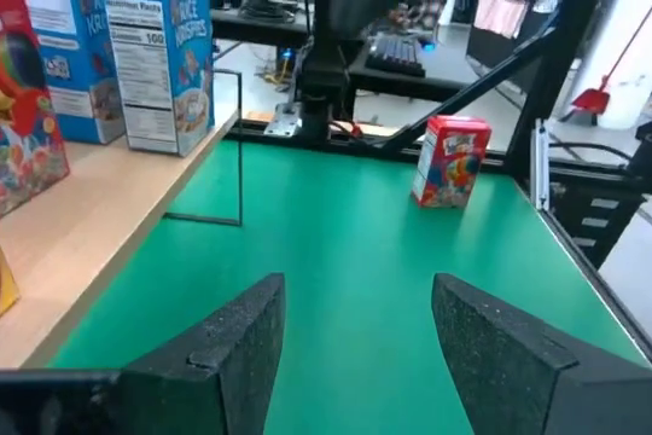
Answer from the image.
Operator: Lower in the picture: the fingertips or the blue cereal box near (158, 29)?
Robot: The fingertips.
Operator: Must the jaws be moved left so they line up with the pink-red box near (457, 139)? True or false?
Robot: False.
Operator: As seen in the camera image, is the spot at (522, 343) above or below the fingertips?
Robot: Below.
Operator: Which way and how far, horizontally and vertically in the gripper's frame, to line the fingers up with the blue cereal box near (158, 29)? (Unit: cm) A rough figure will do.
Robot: left 11, up 8
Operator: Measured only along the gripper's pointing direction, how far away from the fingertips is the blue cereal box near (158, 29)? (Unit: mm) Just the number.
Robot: 166
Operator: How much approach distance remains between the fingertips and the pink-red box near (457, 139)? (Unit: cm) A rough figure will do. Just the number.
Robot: 42
